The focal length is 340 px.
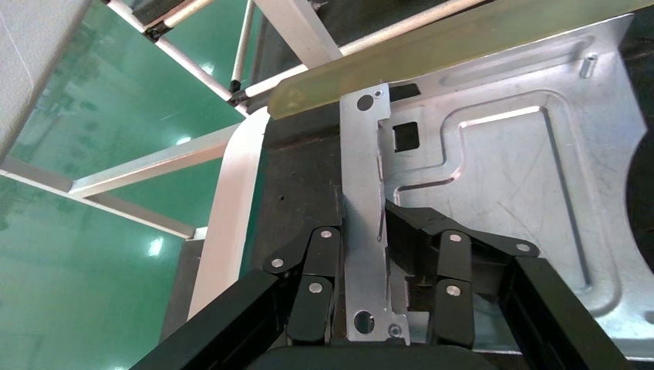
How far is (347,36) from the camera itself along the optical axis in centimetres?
91.0

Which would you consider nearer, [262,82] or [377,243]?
[377,243]

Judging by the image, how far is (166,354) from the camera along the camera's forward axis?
0.075 metres

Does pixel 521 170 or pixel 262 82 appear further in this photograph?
pixel 262 82

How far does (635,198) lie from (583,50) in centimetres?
7.7

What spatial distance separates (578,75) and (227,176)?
0.270 m

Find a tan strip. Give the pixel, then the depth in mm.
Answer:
(431, 58), 195 mm

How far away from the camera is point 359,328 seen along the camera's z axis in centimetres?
13.3

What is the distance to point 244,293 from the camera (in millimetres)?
95

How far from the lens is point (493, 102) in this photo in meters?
0.182

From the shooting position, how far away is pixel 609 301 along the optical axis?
0.421 feet

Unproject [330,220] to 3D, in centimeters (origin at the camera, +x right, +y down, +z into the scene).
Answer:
(0.1, 1.3, 13.4)

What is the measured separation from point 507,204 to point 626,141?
0.178ft

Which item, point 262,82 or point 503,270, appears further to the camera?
point 262,82

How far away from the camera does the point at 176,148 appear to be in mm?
518

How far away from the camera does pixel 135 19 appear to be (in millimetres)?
686

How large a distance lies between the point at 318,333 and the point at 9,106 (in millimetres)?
116

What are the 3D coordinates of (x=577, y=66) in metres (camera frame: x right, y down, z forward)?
(0.124, -0.061, 0.165)
